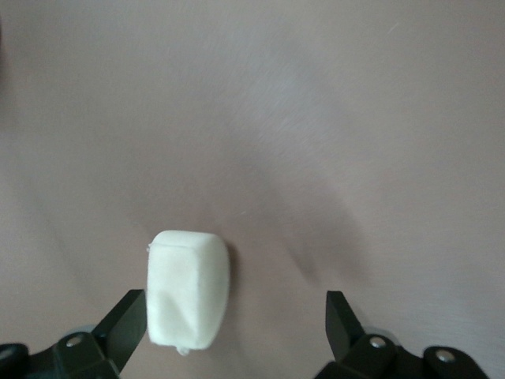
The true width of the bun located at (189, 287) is 4.8 centimetres.
